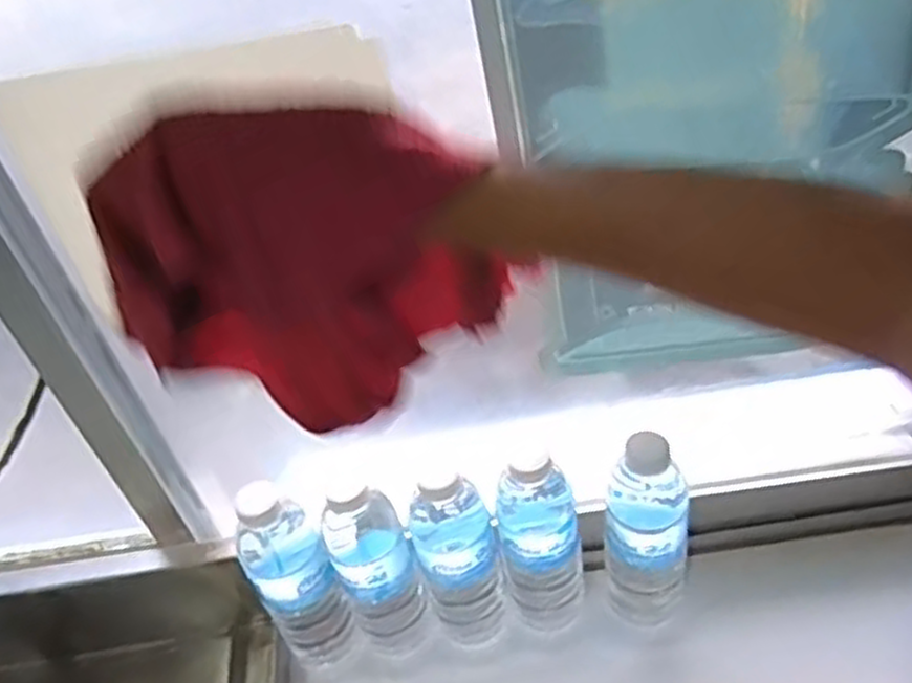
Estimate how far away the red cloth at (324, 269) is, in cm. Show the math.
Edge pixels: (107, 264), (508, 264)
True size ≈ 23.1 cm
Size in pixels = 508 - 107 = 401 px
Focal length ≈ 840 px
Distance from the camera = focal length · true size / size in pixels = 840 · 23.1 / 401 = 48.4 cm
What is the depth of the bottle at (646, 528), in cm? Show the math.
Edge pixels: (649, 431), (643, 624)
True size ≈ 14.4 cm
Size in pixels = √((649 - 643)² + (624 - 431)²) = 193 px
Distance from the camera = focal length · true size / size in pixels = 840 · 14.4 / 193 = 62.7 cm
